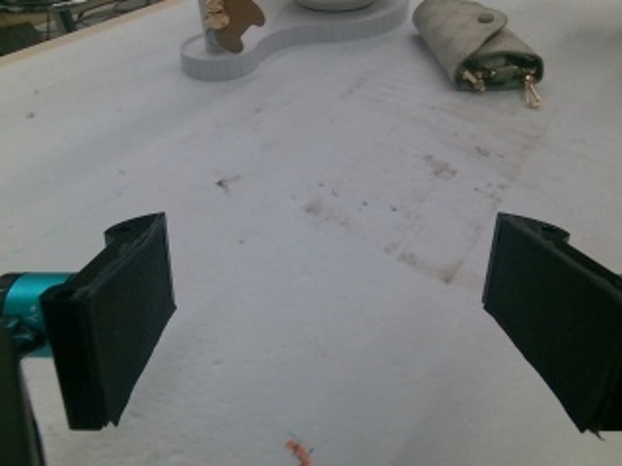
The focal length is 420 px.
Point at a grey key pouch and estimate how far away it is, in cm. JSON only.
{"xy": [490, 63], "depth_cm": 27.7}
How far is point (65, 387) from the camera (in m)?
0.071
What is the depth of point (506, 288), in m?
0.098
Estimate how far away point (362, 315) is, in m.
0.162
